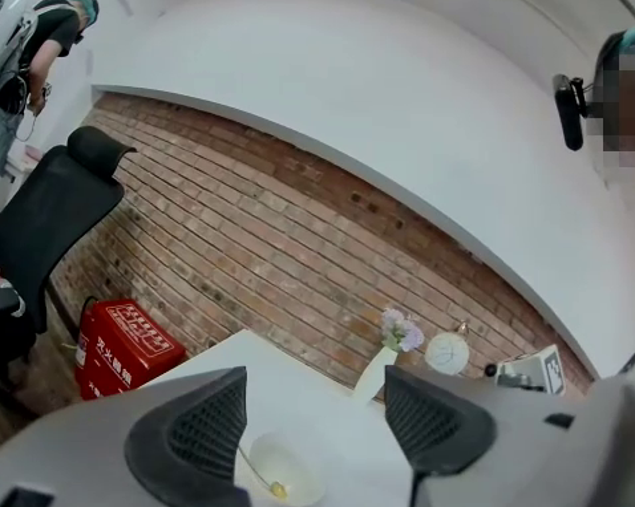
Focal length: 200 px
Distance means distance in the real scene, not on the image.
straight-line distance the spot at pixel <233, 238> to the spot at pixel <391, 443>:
86.5 centimetres
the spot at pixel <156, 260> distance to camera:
73.1 centimetres
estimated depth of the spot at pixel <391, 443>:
40.4 centimetres
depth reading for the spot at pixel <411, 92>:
67.7 centimetres
